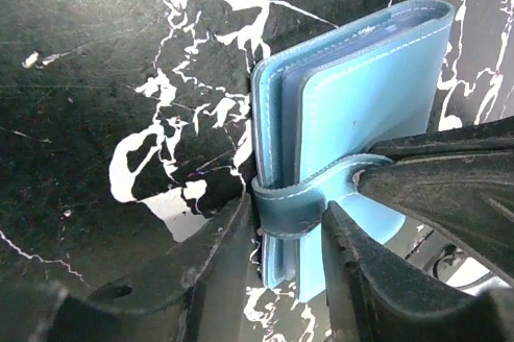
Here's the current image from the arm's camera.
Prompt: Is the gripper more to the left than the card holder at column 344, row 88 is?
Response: Yep

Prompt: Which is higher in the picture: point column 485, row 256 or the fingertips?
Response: The fingertips

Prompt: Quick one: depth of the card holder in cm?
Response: 12.9 centimeters

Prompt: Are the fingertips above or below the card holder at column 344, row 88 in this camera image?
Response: Below

